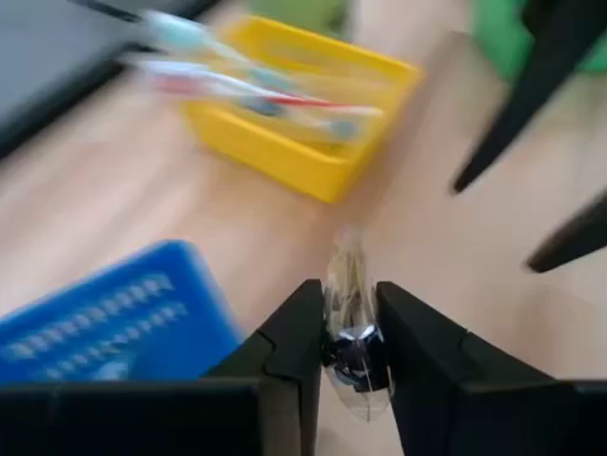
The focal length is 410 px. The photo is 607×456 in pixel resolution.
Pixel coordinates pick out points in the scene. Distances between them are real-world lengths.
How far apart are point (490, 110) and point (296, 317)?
32.7 cm

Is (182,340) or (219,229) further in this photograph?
(219,229)

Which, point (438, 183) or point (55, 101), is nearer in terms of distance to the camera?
point (438, 183)

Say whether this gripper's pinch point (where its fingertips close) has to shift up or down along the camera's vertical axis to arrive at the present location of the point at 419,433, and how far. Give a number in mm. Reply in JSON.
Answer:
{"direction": "down", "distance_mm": 17}

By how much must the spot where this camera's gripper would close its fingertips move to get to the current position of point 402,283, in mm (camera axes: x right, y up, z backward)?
(48, -14, -142)

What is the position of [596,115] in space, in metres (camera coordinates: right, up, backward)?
(0.246, 0.094, -0.335)

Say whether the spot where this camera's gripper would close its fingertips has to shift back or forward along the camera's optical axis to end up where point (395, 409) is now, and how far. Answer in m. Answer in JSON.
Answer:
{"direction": "back", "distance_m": 0.022}

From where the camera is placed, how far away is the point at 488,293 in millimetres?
244

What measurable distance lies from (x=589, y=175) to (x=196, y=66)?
0.961 feet

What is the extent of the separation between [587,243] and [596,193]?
8.55 inches

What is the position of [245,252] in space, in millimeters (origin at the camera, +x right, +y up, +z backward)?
(-37, -16, -268)

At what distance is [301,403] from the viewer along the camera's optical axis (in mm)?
66

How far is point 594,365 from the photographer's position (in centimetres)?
21.6

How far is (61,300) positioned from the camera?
0.190 meters

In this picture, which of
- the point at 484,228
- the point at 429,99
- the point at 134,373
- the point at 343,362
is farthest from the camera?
the point at 429,99

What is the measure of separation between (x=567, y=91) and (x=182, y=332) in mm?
373

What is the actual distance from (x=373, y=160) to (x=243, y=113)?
103 mm

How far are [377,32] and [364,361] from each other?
1.361 feet

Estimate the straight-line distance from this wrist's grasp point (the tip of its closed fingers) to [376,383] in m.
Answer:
0.027

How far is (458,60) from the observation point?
38.9 centimetres

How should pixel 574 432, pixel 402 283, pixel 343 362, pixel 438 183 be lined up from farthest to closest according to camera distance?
pixel 438 183 → pixel 402 283 → pixel 343 362 → pixel 574 432

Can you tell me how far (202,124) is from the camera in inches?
11.62

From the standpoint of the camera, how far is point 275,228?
279 millimetres

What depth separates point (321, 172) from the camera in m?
0.257

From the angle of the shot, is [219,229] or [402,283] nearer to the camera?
[402,283]

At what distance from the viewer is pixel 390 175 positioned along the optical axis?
11.97 inches

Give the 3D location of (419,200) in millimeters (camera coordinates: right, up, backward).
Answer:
(82, 19, -289)
